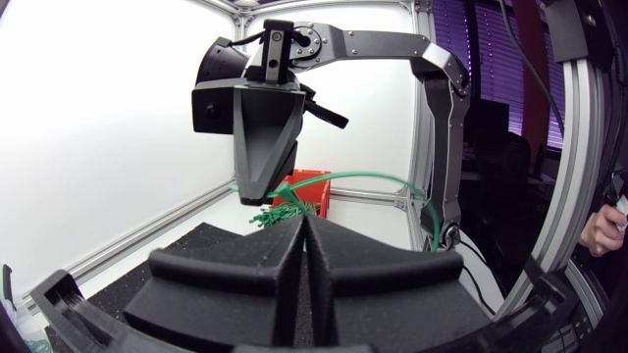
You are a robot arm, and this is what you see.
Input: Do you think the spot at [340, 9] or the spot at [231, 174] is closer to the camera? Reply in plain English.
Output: The spot at [340, 9] is closer to the camera.
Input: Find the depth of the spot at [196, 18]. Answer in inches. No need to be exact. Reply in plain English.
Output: Looks like 24 inches.
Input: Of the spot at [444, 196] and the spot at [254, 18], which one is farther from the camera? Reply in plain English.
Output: The spot at [254, 18] lies farther out.
